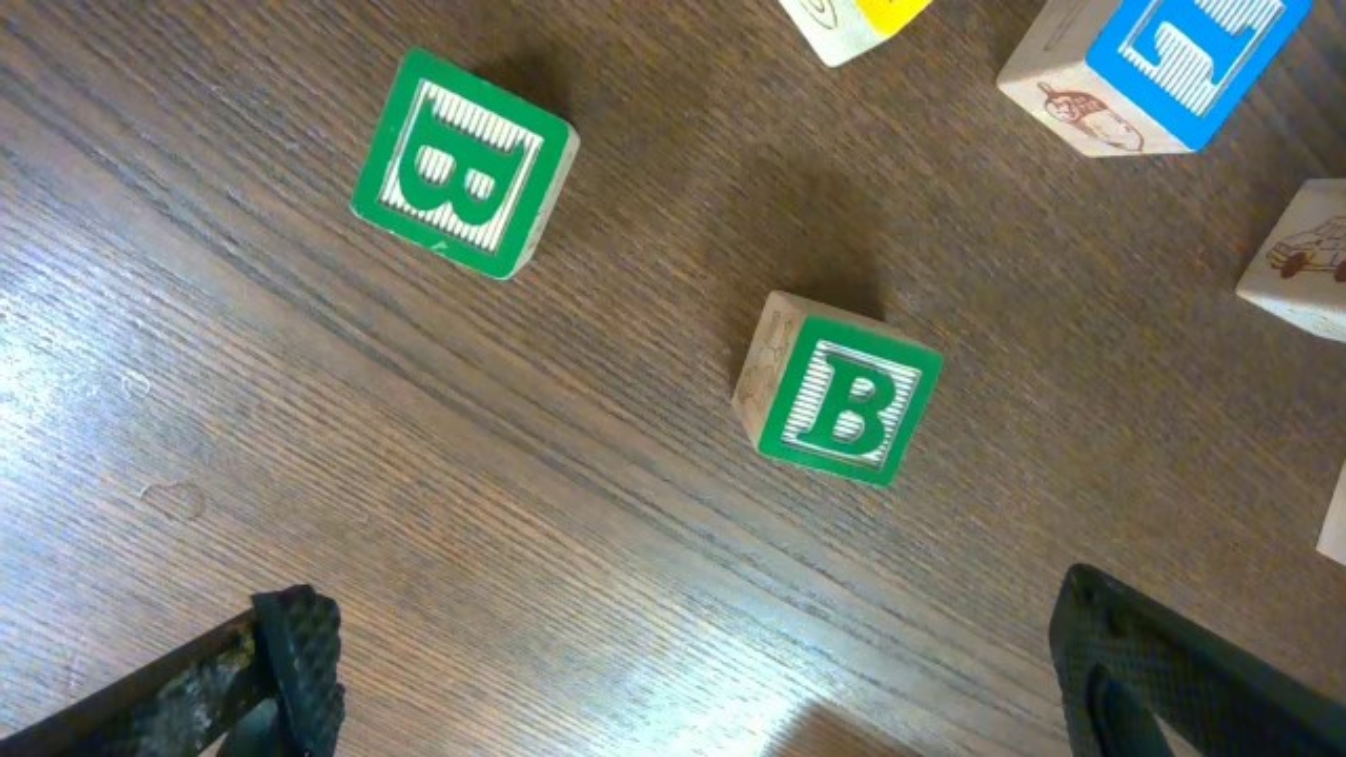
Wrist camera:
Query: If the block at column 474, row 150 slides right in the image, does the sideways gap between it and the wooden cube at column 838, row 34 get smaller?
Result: yes
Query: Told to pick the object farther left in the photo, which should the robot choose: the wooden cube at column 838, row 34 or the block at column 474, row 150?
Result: the block
